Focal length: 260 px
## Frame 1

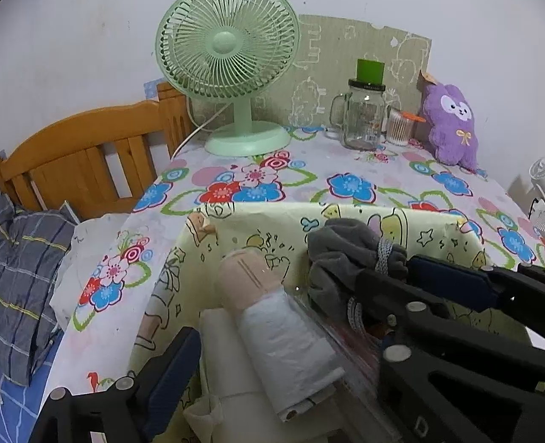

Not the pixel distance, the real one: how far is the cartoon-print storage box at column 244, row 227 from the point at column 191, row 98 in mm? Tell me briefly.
Roughly 535 millimeters.
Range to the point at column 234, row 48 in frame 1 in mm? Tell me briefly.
About 312 millimeters.
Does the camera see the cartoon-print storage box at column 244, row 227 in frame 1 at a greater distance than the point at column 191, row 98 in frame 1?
Nope
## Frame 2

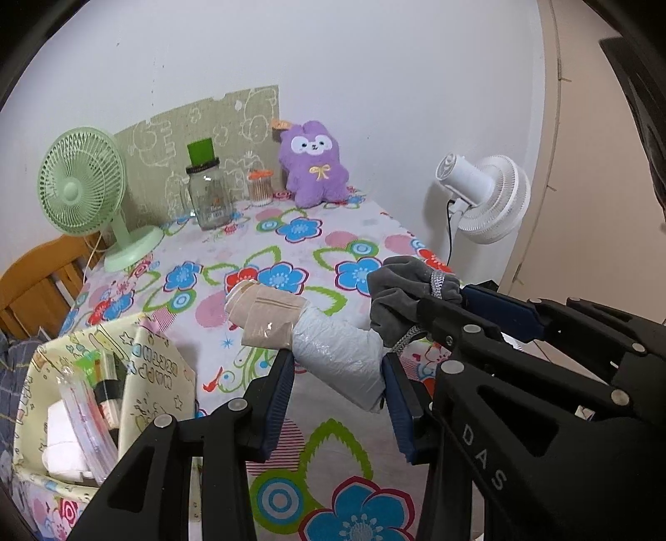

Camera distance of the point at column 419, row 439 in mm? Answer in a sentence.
The camera is 64 millimeters from the point at column 419, row 439.
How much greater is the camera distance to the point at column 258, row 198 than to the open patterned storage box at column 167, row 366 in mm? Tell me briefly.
The point at column 258, row 198 sits 370 millimeters further back.
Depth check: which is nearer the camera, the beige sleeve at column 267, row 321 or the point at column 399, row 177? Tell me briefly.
The beige sleeve at column 267, row 321 is in front.
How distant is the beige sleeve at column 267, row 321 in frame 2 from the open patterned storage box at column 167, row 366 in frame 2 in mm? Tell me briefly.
130 millimeters
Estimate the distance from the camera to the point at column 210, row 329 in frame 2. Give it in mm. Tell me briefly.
Roughly 281 millimeters from the viewpoint.
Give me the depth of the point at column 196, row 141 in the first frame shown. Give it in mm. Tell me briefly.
That's 555 millimeters.
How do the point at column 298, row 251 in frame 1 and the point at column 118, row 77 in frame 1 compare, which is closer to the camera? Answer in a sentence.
The point at column 298, row 251 in frame 1 is the nearer one.
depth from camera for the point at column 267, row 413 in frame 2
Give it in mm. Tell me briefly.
That's 75 millimeters.
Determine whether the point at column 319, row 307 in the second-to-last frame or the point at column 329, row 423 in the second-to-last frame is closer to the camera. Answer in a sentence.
The point at column 329, row 423 in the second-to-last frame sits closer.
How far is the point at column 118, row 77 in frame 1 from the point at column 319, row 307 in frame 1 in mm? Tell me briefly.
~721 millimeters
